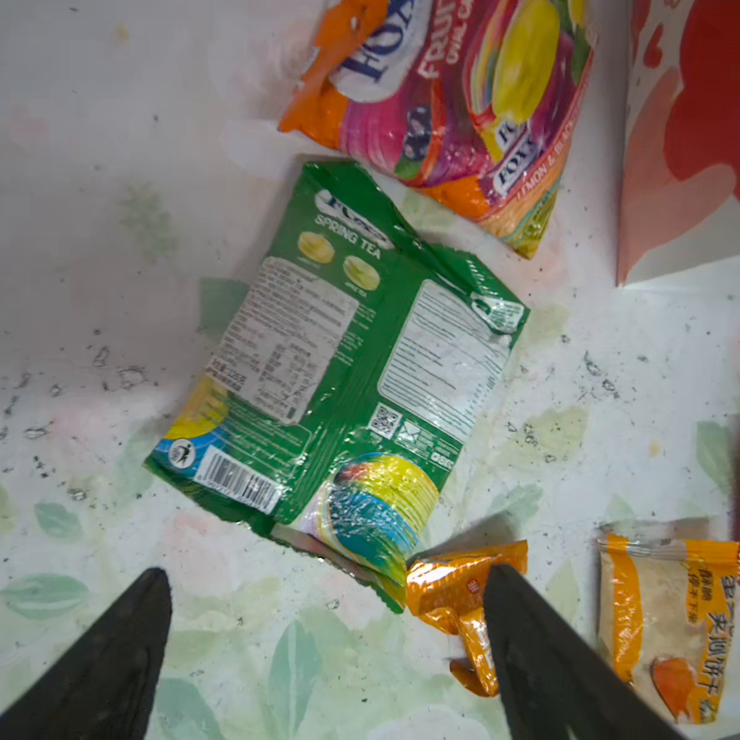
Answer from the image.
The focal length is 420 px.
- After mirroring the image left-to-right, would the green packet at (x=319, y=433) sit to the right or left of the small orange sachet at (x=446, y=579)?
A. left
B. right
- B
- In this photo, which edge of the green packet at (x=319, y=433) faces toward the small orange sachet at (x=446, y=579): left or right?
A. right
B. left
- A
- To crop the green packet at (x=319, y=433) out of the photo while keeping the small orange sachet at (x=446, y=579), which edge should you trim from: top or bottom?
A. bottom
B. top
- B
